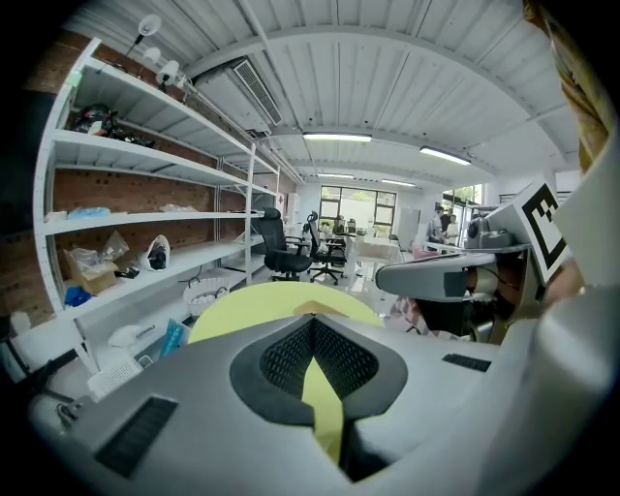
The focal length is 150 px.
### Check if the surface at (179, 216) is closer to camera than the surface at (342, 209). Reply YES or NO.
YES

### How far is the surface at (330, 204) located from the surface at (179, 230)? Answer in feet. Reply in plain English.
Just about 17.0 feet.

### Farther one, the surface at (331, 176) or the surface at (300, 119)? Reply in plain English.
My answer is the surface at (331, 176).

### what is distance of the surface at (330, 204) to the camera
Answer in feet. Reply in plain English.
Around 19.0 feet.

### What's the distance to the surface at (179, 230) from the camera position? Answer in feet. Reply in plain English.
It's roughly 4.8 feet from the lens.

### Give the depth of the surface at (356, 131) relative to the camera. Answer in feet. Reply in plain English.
The camera is 7.8 feet from the surface at (356, 131).

